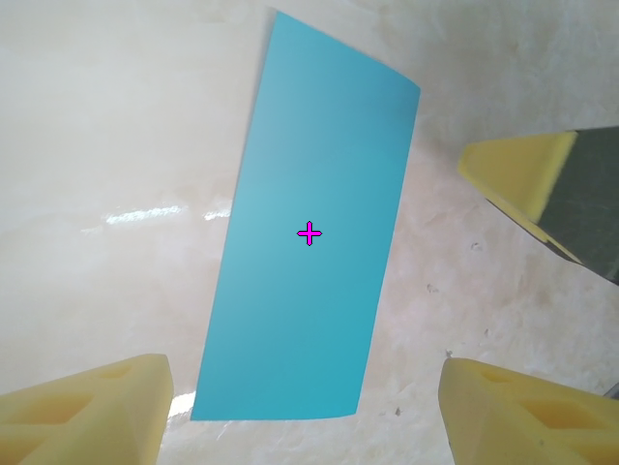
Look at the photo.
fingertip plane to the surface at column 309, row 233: 108 mm
